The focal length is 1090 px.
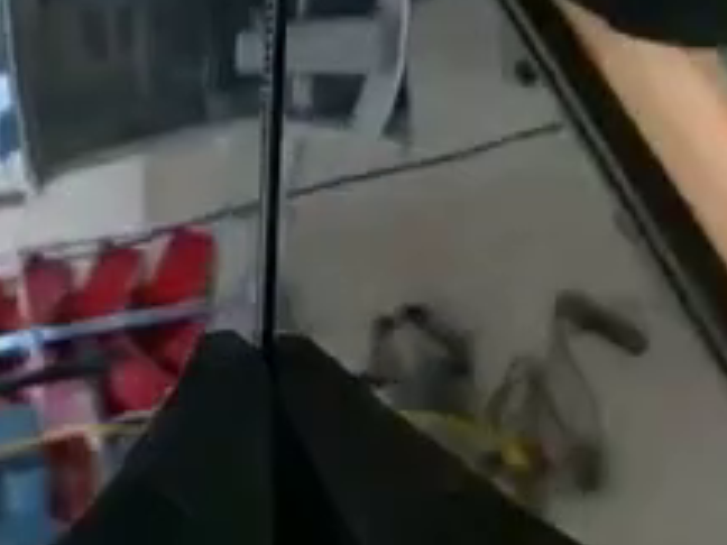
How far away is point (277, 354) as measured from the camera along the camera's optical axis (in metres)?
0.098

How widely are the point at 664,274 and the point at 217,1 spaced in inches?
50.22

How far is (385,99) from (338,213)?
1875 millimetres

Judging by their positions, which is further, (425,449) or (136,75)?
(136,75)

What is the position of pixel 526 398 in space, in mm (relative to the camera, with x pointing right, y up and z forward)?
(370, -292, 2685)

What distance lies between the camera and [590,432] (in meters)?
2.428

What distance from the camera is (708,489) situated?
2085 mm

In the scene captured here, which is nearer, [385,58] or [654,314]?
[385,58]

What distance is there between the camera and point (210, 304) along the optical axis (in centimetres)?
432.1

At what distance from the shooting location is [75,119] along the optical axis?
1.705 meters

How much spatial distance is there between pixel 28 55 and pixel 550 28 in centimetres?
118.6

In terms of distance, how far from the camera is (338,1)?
169.8 cm

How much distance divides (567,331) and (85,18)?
4.222 ft

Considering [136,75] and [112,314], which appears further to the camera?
[112,314]

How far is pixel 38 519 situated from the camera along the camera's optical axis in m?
2.852

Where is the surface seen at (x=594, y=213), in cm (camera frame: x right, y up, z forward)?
(44.1, 11.9, 223.4)

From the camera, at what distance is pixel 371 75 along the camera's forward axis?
180.6 centimetres
